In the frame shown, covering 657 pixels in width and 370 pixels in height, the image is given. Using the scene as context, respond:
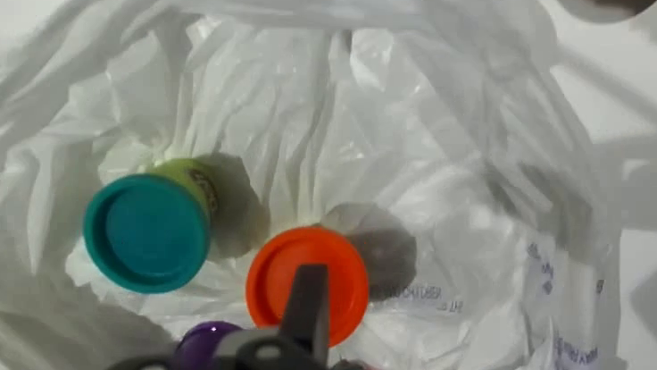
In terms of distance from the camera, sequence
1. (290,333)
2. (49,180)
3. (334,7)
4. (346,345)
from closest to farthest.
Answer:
(290,333)
(334,7)
(49,180)
(346,345)

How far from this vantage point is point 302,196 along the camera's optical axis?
31.4 centimetres

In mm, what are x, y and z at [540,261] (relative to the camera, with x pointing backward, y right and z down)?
(-300, 100, 36)

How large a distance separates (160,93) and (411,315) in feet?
0.514

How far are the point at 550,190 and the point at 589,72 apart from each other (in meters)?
0.058

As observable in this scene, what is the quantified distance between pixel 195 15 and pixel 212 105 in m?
0.040

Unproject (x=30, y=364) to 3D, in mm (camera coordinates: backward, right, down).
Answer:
(-302, -132, 80)

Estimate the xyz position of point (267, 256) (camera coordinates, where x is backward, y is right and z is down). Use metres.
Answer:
(-0.274, -0.025, 0.030)

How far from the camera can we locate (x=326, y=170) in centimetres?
30.9

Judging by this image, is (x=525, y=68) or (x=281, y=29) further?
(x=281, y=29)

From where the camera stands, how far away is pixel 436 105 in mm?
294

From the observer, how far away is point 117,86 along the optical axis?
0.291 m

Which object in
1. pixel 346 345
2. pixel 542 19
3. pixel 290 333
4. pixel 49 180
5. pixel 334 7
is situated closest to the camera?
pixel 290 333

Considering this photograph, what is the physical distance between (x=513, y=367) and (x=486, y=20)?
0.552 feet

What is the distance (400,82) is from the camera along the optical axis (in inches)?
11.54

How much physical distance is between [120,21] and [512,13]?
0.160 metres

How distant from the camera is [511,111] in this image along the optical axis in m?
0.242

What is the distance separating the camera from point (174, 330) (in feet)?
1.146

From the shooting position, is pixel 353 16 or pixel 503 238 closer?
pixel 353 16

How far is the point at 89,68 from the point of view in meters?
0.287

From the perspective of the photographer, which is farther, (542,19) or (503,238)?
(503,238)

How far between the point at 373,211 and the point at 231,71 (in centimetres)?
9.1

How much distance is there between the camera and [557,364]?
0.955ft
